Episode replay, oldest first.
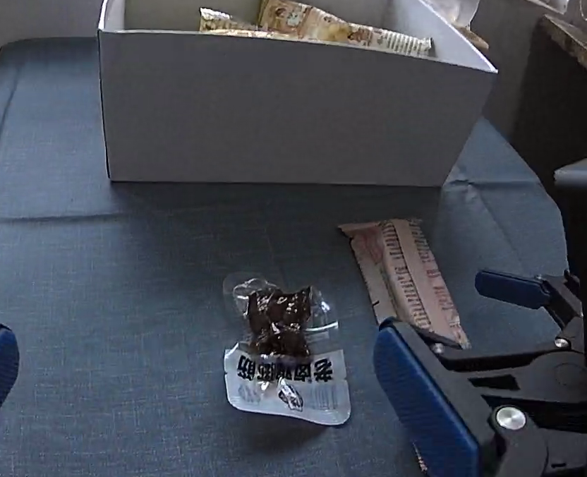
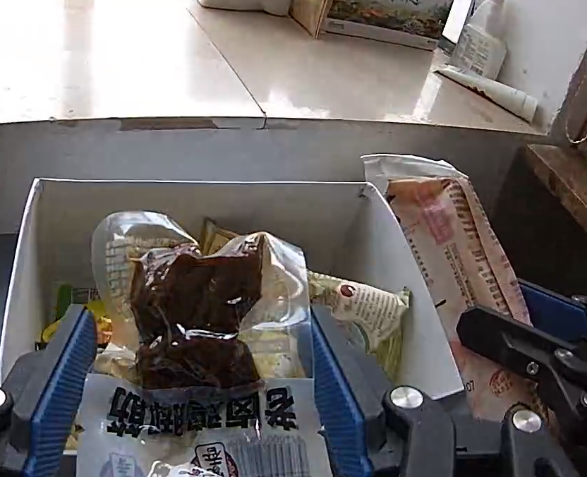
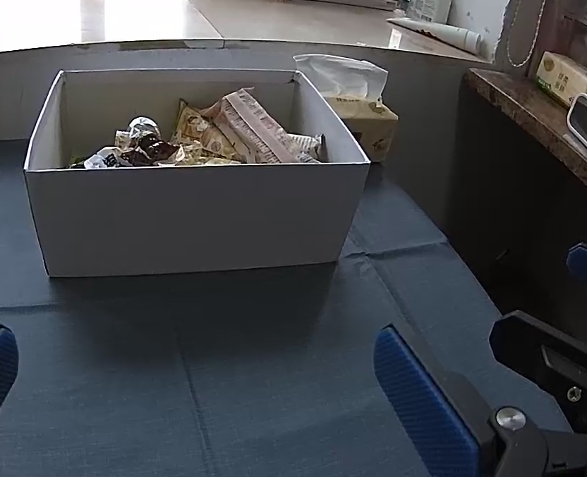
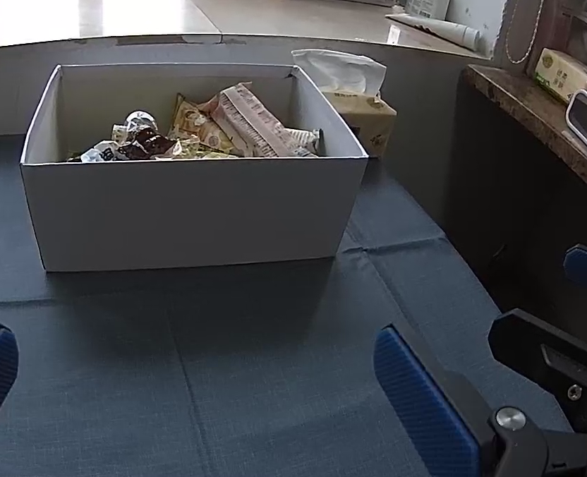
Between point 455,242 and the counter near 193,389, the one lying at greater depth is point 455,242.
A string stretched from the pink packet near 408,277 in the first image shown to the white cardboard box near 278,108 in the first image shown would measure 5.4 inches.
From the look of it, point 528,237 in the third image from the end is 35.0 inches from the camera.
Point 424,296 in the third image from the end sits 12.7 inches from the camera.
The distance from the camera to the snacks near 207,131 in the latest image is 17.5 inches.
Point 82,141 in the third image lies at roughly 18.3 inches from the camera.
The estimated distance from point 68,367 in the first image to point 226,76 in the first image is 7.5 inches.
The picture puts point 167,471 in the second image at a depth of 3.8 inches.
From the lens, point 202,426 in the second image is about 4.2 inches away.
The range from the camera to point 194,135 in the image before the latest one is 17.8 inches.
